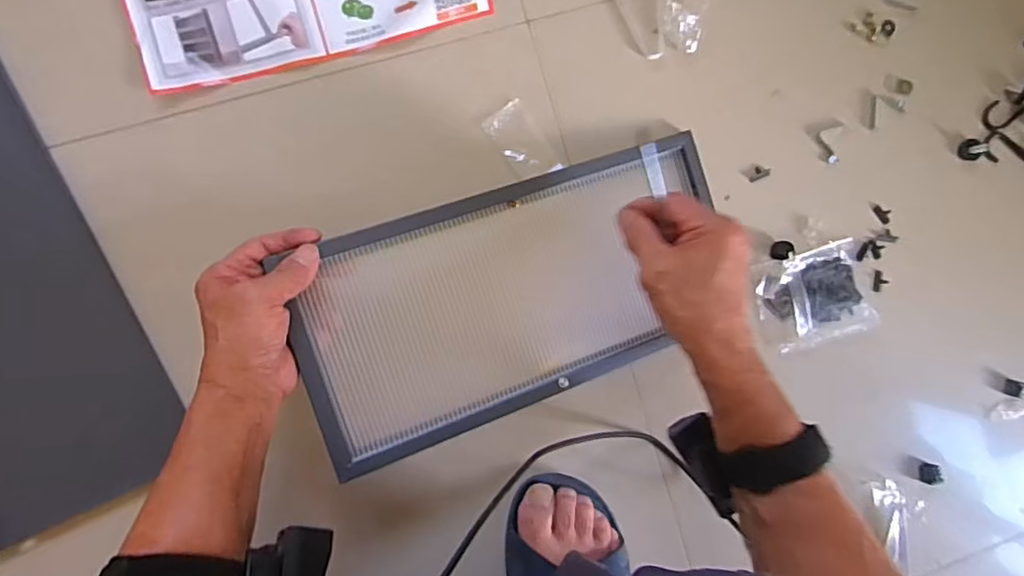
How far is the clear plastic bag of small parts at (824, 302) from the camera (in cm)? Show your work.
Endpoints: (760, 325), (863, 293)
True size ≈ 9.8 cm
Size in pixels = √((863 − 760)² + (325 − 293)²) = 108 px
Focal length ≈ 620 px
Distance from the camera = focal length × true size ÷ size in pixels = 620 × 9.8 ÷ 108 = 56.3 cm
